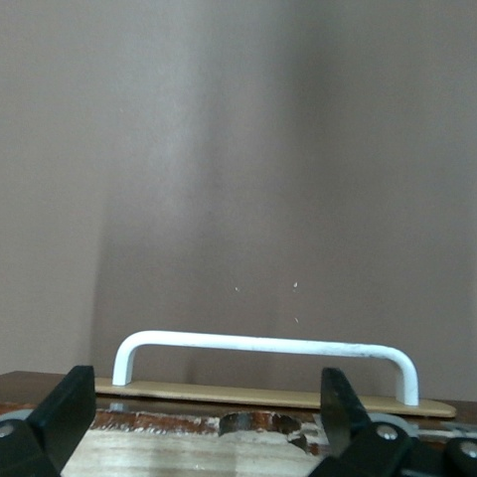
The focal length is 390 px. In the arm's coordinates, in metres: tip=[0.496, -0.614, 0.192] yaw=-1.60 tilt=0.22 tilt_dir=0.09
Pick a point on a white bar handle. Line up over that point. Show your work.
White bar handle: at (167, 338)
Where the gripper would land: (227, 338)
Error right in the image ≈ -0.027 m
Error up in the image ≈ 0.017 m
Image right, in the arm's axes = (cos(yaw), sin(yaw)) = (cos(-1.60), sin(-1.60)) = (-0.029, -1.000)
Image up, in the arm's axes = (-sin(yaw), cos(yaw)) = (1.000, -0.029)
Move = error right · image right + error up · image up = -0.027 · (-0.029, -1.000) + 0.017 · (1.000, -0.029) = (0.018, 0.027) m
Target = tip + move = (0.496, -0.614) + (0.018, 0.027) = (0.514, -0.587) m
Distance to move = √(0.018² + 0.027²) = 0.032 m
Lined up before the move (within 0.02 m)? 0.032 ≥ 0.02, so no
